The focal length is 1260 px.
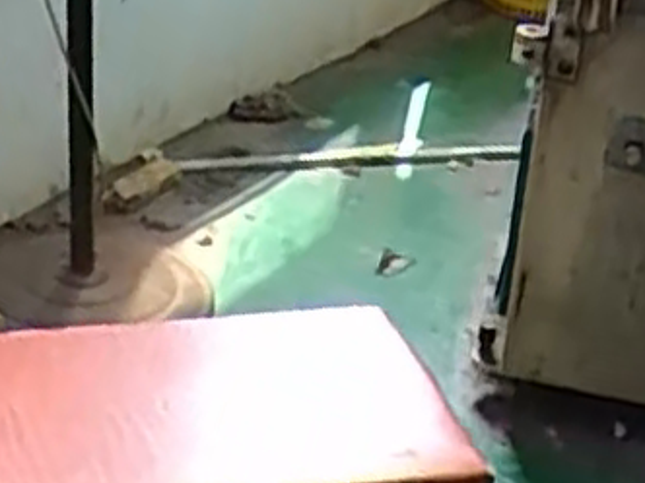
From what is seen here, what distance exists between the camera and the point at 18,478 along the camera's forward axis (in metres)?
0.791

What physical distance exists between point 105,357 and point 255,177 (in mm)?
1760

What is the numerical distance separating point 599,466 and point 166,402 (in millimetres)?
1025

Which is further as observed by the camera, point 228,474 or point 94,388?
point 94,388

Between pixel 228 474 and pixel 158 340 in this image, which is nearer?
pixel 228 474

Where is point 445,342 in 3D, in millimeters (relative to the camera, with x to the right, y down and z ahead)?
(197, 161, 2048)

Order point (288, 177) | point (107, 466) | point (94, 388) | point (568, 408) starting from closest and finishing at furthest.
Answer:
1. point (107, 466)
2. point (94, 388)
3. point (568, 408)
4. point (288, 177)

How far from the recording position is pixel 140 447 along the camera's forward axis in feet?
2.726

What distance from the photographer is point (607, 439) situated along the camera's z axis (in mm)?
1786

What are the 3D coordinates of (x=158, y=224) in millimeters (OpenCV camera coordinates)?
(-315, -33, 2399)

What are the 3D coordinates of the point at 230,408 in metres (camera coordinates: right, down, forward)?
(-0.065, 0.116, 0.881)

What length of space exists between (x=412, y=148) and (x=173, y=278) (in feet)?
3.017

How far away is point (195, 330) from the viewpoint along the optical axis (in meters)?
0.975

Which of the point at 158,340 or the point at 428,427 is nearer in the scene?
the point at 428,427

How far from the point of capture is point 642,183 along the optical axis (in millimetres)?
1698

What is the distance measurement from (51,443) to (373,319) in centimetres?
29.4

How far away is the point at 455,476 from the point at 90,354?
28.5cm

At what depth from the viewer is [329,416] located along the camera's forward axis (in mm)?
868

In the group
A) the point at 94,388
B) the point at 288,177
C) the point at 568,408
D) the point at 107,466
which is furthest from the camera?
the point at 288,177

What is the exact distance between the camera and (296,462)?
2.684ft

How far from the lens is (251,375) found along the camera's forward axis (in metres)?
0.916

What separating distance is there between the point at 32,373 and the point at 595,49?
0.982m

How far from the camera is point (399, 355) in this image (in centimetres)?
95.4
